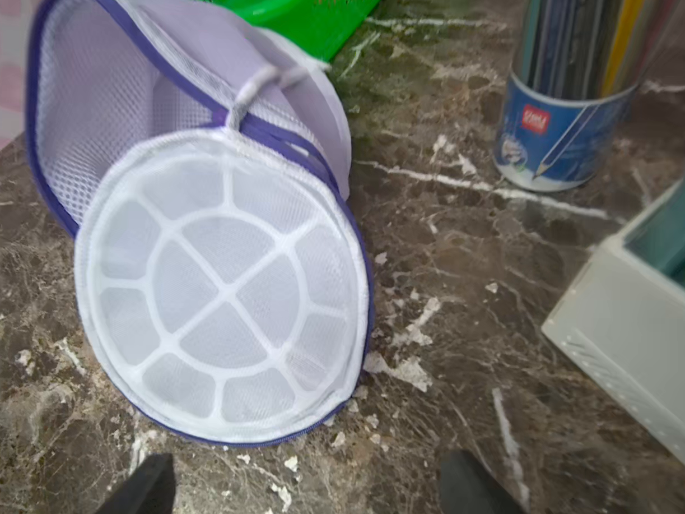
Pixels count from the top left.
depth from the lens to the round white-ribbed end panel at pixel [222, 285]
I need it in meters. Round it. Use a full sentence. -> From the lens, the round white-ribbed end panel at pixel [222, 285] is about 0.21 m away.
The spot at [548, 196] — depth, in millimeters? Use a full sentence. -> Looking through the camera, the spot at [548, 196] is about 269 mm away.
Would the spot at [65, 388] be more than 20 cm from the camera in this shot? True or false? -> True.
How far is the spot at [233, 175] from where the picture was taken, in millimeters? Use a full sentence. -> Relative to the camera, the spot at [233, 175] sits at a depth of 186 mm.
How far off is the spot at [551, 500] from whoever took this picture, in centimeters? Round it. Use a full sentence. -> From where the picture was taken, the spot at [551, 500] is about 19 cm away.
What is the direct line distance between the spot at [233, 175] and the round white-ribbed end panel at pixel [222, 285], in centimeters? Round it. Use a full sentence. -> Measured in 3D, the distance from the spot at [233, 175] to the round white-ribbed end panel at pixel [222, 285] is 6 cm.
